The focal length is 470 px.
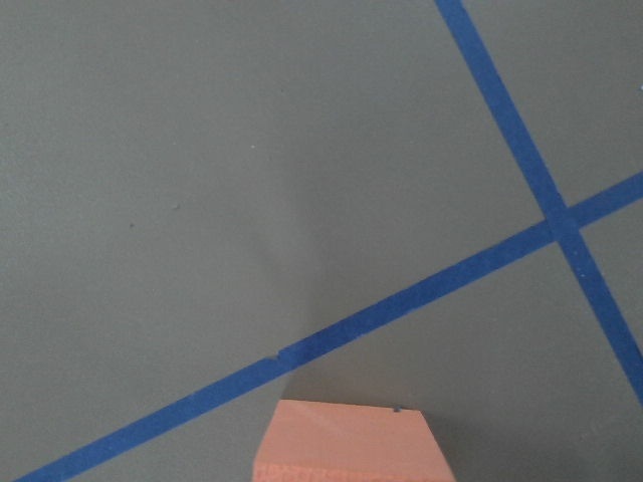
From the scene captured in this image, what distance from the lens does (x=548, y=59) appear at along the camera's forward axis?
0.195 m

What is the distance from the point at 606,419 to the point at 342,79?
181 millimetres

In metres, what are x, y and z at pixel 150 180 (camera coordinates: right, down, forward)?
(-0.075, -0.027, 0.203)

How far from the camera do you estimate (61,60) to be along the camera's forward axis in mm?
205

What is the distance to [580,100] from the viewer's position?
194 millimetres

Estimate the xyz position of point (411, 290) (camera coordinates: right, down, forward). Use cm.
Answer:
(3.8, 2.0, 19.8)

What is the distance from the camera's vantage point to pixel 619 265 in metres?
0.193

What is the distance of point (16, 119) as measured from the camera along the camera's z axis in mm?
206

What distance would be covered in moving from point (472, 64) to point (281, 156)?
0.292 feet

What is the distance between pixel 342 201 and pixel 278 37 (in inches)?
2.97

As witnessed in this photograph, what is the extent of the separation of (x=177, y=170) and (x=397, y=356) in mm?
124

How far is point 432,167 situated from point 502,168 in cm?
2.9

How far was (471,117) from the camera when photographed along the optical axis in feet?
0.644

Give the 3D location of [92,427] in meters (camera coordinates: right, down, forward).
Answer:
(-0.101, 0.081, 0.205)

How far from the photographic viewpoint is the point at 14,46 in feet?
0.676

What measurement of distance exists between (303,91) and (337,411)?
0.134m

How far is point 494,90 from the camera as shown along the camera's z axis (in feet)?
0.642

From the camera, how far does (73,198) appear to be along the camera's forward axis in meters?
0.205
